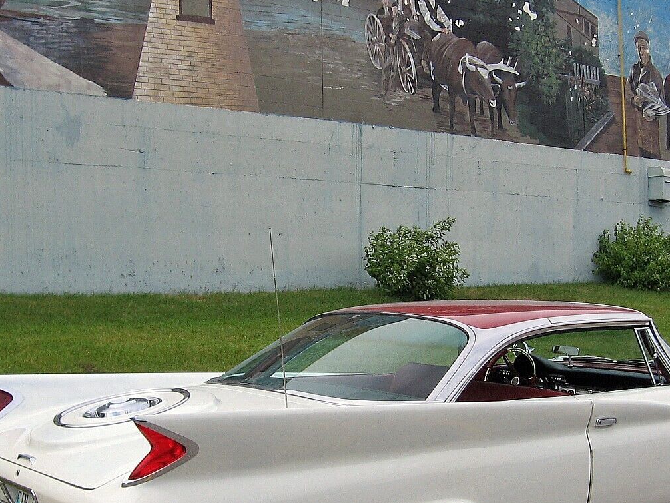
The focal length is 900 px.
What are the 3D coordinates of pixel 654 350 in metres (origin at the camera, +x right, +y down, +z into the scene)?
(1.86, 0.58, 5.13)

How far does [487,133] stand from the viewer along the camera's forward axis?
20.1m

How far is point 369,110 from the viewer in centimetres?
1826

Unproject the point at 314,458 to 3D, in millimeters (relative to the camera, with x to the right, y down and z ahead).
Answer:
(-83, 828, 3605)

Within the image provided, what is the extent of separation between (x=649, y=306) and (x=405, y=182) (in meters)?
5.76

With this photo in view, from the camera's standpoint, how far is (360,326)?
189 inches

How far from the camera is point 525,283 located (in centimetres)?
2046

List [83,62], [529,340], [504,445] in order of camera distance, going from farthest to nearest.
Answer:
1. [83,62]
2. [529,340]
3. [504,445]

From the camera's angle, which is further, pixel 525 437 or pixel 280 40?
pixel 280 40

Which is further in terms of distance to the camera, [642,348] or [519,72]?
[519,72]

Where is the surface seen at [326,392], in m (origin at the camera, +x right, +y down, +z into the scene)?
(-0.04, 0.66, 4.23)

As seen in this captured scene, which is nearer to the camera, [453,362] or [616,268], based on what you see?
[453,362]

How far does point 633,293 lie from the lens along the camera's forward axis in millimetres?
20452

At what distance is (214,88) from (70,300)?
4.68m

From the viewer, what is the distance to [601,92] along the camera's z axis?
74.2 ft

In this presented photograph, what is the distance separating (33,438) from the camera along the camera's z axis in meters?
4.05

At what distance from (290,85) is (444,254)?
4.30 meters

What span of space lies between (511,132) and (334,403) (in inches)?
685

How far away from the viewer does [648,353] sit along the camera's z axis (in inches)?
202

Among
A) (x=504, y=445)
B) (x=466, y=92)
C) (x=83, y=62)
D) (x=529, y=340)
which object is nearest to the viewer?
(x=504, y=445)

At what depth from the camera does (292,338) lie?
5.01 m

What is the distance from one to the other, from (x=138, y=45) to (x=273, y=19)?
105 inches

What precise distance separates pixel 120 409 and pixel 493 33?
58.5ft
